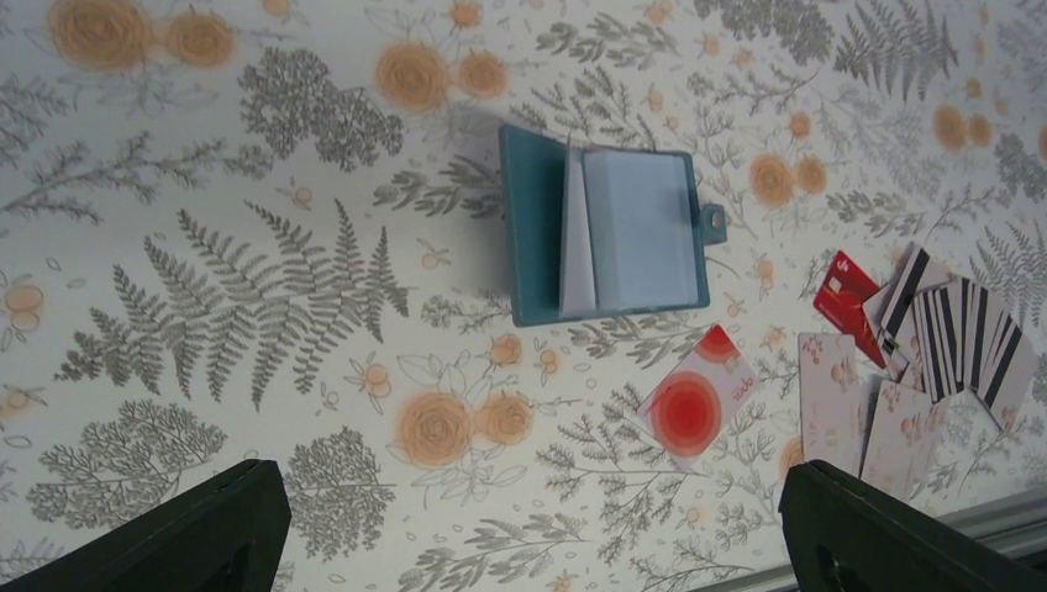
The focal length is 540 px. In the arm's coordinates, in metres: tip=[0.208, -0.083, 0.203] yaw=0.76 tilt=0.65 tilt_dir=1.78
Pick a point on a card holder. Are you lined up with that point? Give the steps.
Card holder: at (613, 231)
Spot straight below the gripper: (397, 398)
Error right in the image ~ 0.124 m
Error up in the image ~ 0.096 m
Image right, in the arm's axes = (cos(yaw), sin(yaw)) = (cos(0.76), sin(0.76)) = (0.725, 0.689)
Image up, in the arm's axes = (-sin(yaw), cos(yaw)) = (-0.689, 0.725)
Move = error right * image right + error up * image up = 0.124 * (0.725, 0.689) + 0.096 * (-0.689, 0.725) = (0.024, 0.155) m
Goal = tip + move = (0.208, -0.083) + (0.024, 0.155) = (0.232, 0.072) m
Distance to move = sqrt(0.024**2 + 0.155**2) = 0.157 m
Lined up (within 0.02 m)? 0.157 >= 0.02, so no
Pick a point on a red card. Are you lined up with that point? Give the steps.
Red card: at (848, 286)
Spot straight below the gripper: (397, 398)
Error right in the image ~ 0.332 m
Error up in the image ~ 0.069 m
Image right, in the arm's axes = (cos(yaw), sin(yaw)) = (cos(0.76), sin(0.76)) = (0.725, 0.689)
Image up, in the arm's axes = (-sin(yaw), cos(yaw)) = (-0.689, 0.725)
Move = error right * image right + error up * image up = 0.332 * (0.725, 0.689) + 0.069 * (-0.689, 0.725) = (0.193, 0.279) m
Goal = tip + move = (0.208, -0.083) + (0.193, 0.279) = (0.401, 0.196) m
Distance to move = sqrt(0.193**2 + 0.279**2) = 0.339 m
Lined up (within 0.02 m)? 0.339 >= 0.02, so no
